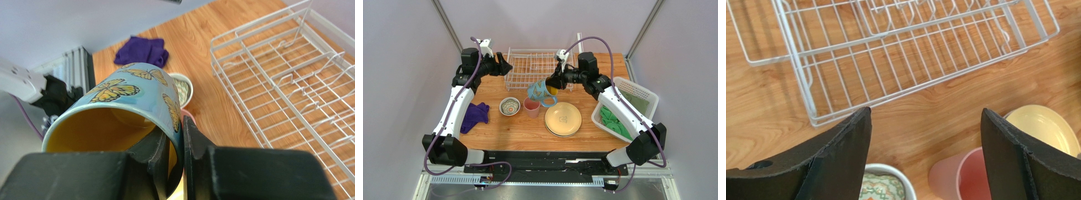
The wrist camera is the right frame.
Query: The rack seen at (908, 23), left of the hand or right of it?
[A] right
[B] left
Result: B
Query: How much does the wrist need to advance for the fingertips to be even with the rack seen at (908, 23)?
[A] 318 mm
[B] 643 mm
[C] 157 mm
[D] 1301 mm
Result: A
